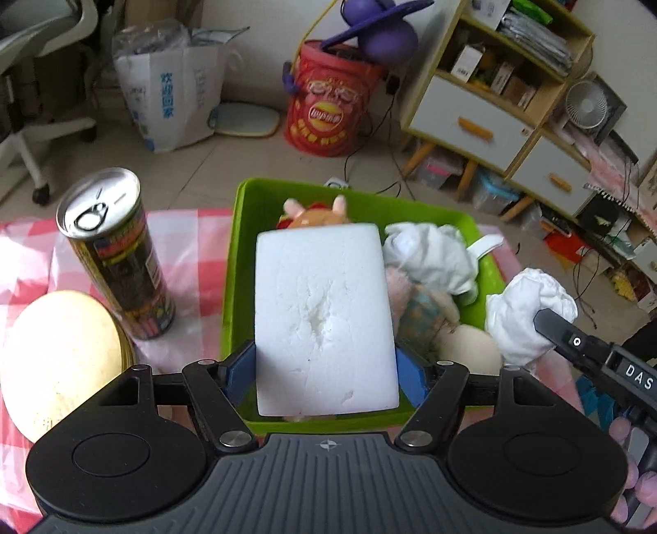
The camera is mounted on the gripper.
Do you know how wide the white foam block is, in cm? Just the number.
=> 5.8
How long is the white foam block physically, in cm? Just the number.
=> 8.3
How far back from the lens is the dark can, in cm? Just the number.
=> 12.2
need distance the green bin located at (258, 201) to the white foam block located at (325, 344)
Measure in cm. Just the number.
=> 17.5
